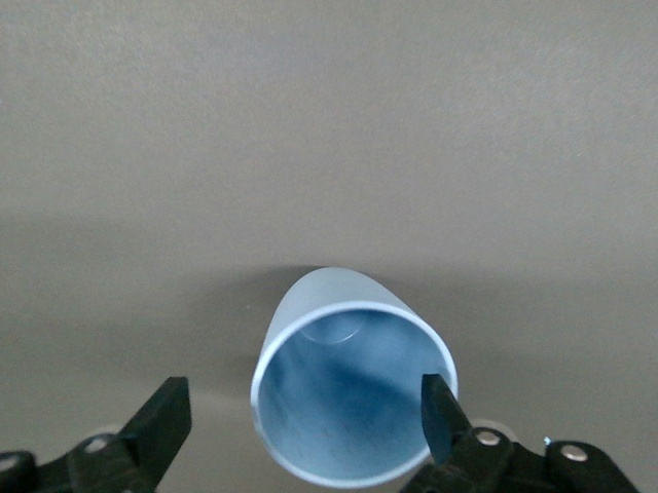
> Camera-to-small pale-blue plastic cup range? In cm, please. No need to be exact. Tell me briefly.
It's roughly 21 centimetres from the lens.
